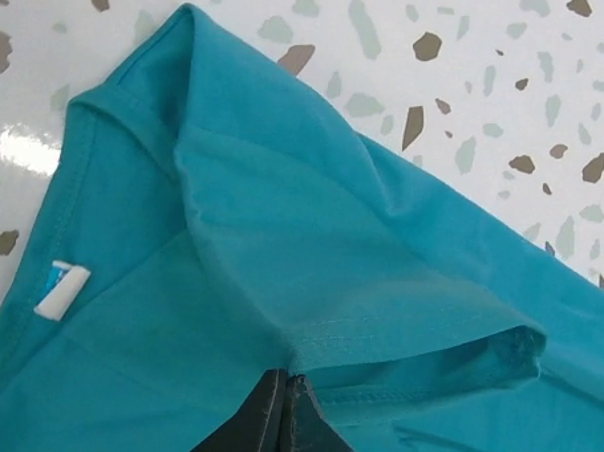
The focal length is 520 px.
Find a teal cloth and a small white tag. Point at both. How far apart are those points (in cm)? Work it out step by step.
Teal cloth: pixel (251, 236), depth ~ 24.8 cm
Small white tag: pixel (65, 280), depth ~ 22.7 cm
Gap in the image plane ~ 8.3 cm
Depth gap = 24.8 - 22.7 = 2.1 cm
Distance = sqrt(gap in the image plane**2 + depth gap**2) = sqrt(8.3**2 + 2.1**2) = 8.6 cm
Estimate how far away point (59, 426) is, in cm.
22.8
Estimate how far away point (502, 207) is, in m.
0.311
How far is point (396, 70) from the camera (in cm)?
28.1
